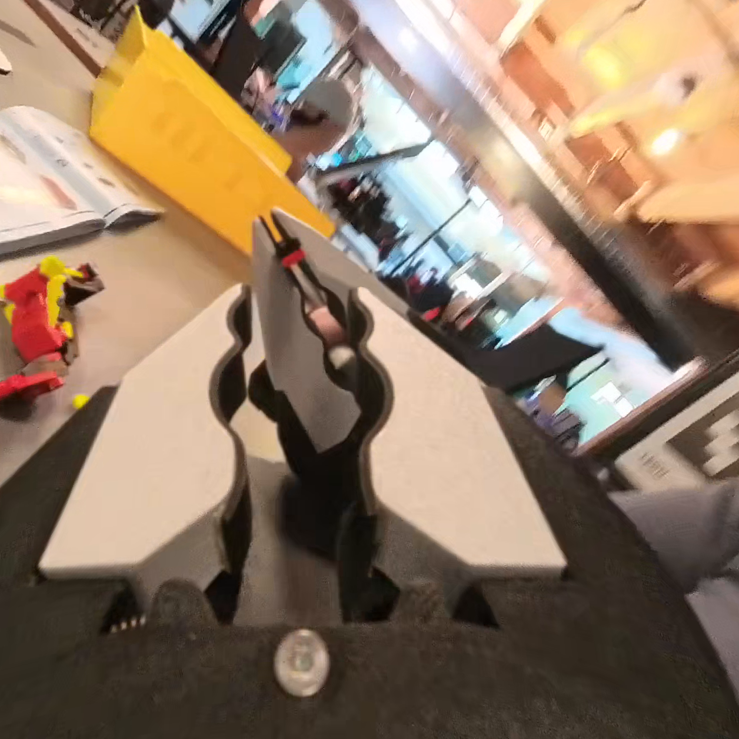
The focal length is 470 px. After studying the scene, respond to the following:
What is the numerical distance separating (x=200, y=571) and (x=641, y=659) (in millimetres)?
56

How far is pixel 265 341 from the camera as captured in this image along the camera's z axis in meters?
0.173

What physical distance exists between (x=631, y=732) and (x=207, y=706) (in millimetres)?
41

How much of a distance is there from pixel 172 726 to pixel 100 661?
1.0cm

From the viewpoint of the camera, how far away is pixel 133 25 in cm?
46.9

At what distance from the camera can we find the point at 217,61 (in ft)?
6.404

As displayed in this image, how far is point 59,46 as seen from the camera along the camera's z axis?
21.25 inches

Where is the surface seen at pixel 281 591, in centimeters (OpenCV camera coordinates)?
(-4.5, 10.6, 23.1)

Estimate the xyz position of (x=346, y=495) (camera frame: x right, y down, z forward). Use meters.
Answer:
(-0.014, 0.058, 0.228)

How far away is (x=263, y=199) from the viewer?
0.520m

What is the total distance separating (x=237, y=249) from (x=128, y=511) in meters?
0.551

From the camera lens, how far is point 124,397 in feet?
0.282

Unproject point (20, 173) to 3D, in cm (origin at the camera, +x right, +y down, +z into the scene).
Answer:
(-20.8, -11.6, 24.6)

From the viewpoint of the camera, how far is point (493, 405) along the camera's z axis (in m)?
0.095

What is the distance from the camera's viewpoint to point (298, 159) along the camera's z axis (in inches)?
71.02

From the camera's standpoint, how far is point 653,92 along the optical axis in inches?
156.39
